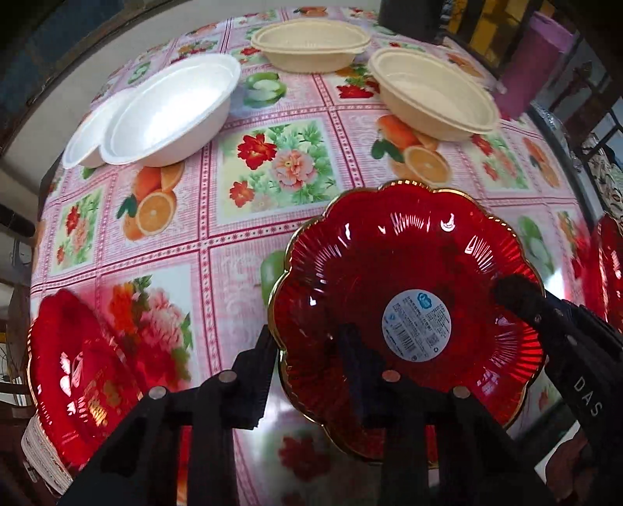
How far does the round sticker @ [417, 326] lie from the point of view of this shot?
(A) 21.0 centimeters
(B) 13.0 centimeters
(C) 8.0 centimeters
(B)
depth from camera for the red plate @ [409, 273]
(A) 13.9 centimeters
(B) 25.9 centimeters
(A)
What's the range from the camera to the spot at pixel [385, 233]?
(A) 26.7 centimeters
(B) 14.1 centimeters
(B)
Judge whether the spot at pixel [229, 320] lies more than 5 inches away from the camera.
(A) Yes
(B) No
(A)
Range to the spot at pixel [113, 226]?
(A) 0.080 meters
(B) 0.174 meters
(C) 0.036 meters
(B)
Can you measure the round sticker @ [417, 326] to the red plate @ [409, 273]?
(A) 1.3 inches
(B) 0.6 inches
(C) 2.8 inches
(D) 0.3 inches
(A)
